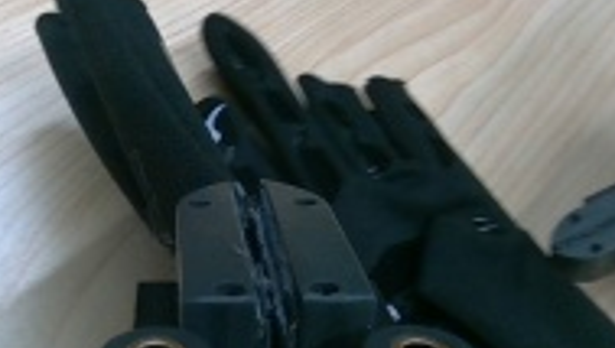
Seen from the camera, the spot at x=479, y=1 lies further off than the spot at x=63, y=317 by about 17.7 cm.
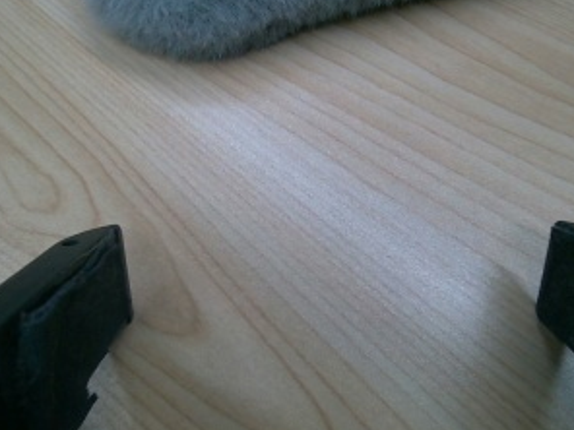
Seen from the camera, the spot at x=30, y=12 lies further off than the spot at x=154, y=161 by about 2.7 cm.
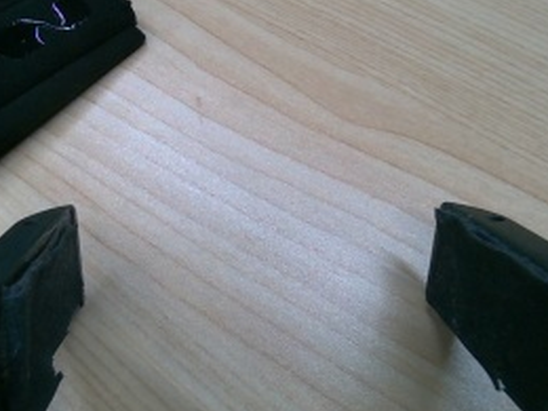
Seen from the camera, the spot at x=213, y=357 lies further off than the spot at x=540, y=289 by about 3.0 cm.
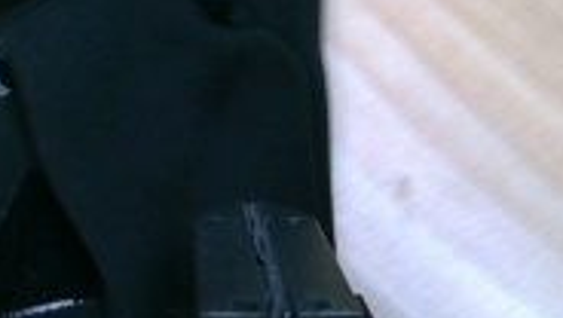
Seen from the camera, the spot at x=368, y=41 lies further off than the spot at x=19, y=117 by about 3.1 cm.
